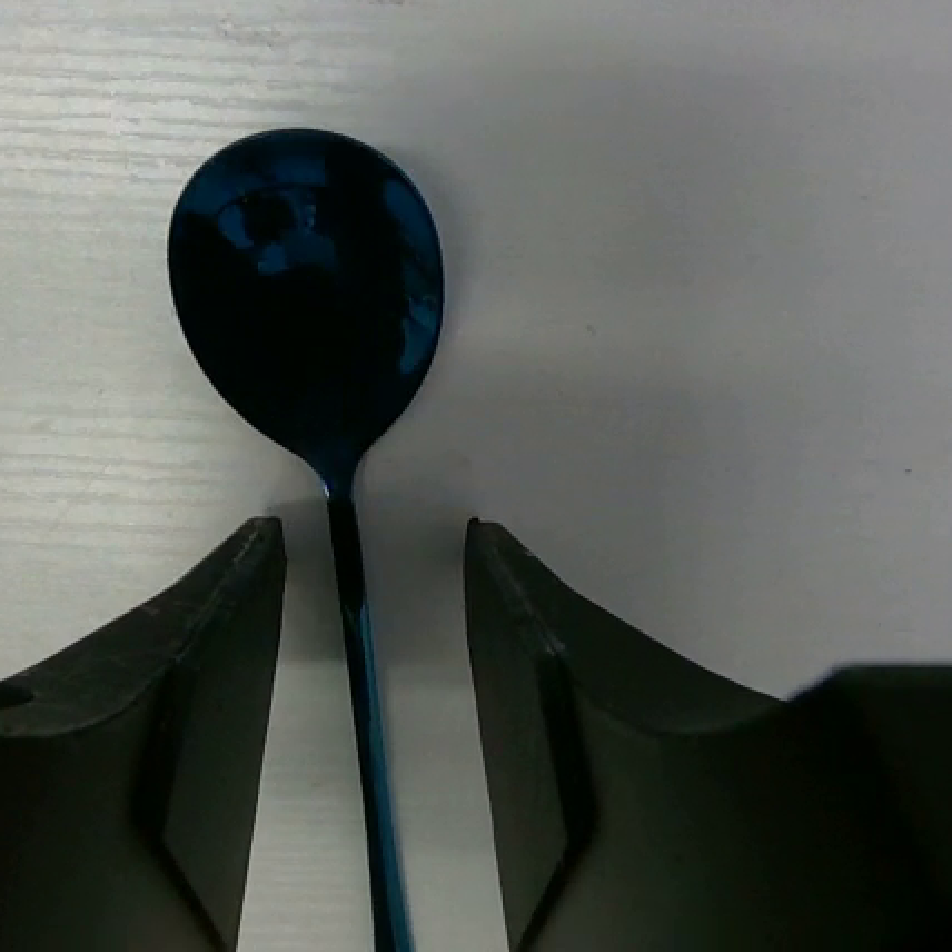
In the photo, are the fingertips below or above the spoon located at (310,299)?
Below.
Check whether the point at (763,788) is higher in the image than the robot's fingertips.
No.
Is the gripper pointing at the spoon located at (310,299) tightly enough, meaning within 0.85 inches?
No.
